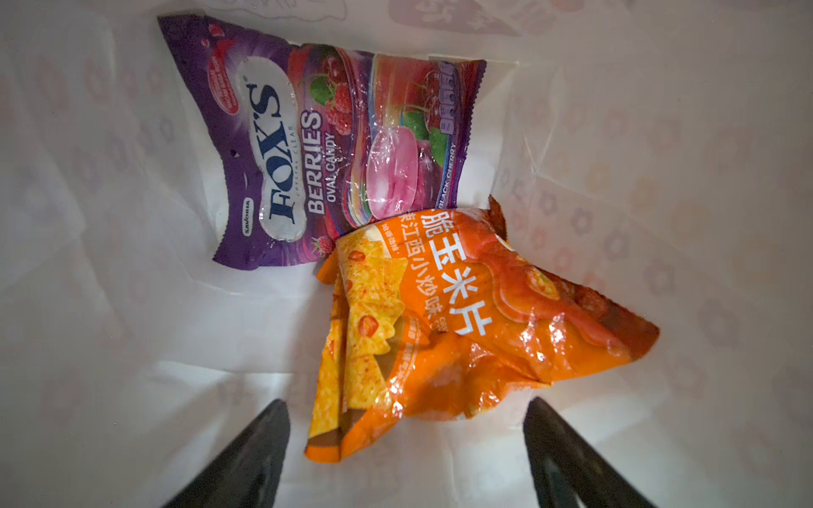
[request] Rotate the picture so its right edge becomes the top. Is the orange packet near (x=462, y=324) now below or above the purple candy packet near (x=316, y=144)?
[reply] Above
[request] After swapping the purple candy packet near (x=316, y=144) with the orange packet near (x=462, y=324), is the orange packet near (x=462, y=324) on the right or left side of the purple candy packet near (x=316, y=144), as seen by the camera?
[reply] Left
